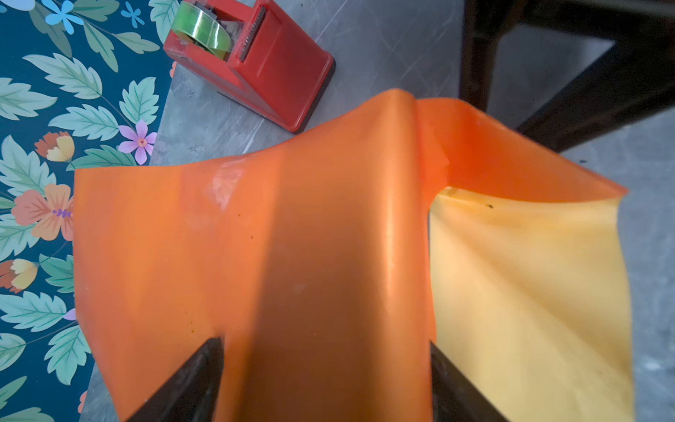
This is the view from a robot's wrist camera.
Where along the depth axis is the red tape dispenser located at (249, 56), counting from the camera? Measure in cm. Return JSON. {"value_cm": 15.0}
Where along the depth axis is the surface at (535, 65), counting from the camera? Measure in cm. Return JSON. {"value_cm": 13.0}
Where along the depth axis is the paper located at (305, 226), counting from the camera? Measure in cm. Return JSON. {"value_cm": 8.9}
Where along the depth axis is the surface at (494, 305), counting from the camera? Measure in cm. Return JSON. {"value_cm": 10.3}
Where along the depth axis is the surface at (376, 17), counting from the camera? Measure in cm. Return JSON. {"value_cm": 19.0}
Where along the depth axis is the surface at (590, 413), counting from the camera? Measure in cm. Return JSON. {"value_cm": 9.4}
